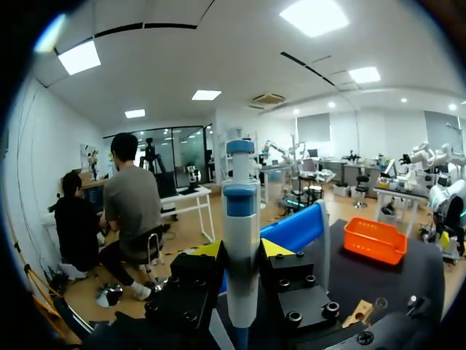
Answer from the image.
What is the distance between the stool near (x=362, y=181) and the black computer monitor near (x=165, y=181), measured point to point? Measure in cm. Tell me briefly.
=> Roughly 356.7 centimetres.
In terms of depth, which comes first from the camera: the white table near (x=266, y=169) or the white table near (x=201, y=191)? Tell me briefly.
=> Should be the white table near (x=201, y=191).
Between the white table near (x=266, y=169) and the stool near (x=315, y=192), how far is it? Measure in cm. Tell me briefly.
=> Somewhere around 108.8 centimetres.
